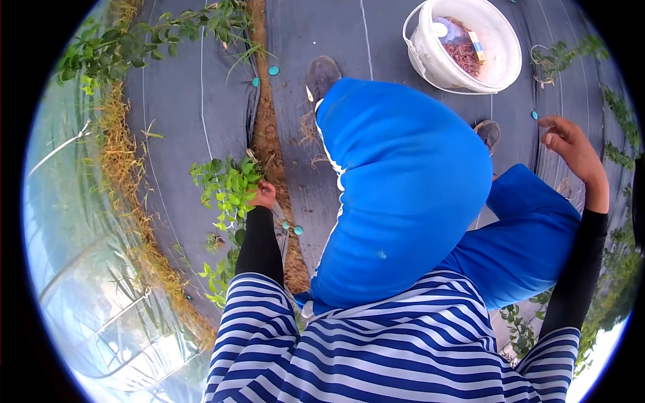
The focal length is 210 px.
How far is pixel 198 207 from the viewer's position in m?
0.70

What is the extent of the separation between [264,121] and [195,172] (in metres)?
0.26

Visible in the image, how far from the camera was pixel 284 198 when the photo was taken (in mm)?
682

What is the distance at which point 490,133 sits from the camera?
45.6 centimetres

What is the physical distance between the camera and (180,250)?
79.8cm

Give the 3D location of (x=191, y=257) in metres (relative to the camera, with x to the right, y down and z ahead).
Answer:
(-0.694, 0.250, 0.791)

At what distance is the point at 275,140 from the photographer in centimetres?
59.9

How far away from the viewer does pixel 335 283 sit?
270mm

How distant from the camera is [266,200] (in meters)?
0.52

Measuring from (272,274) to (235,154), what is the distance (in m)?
0.43

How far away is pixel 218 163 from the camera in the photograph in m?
0.46

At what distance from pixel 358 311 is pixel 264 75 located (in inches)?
25.31

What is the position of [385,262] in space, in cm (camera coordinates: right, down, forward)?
(4.7, 5.4, 18.7)

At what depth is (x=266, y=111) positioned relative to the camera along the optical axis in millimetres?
549

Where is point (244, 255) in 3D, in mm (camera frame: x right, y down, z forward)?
(-189, 102, 386)

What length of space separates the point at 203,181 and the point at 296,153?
0.922 feet
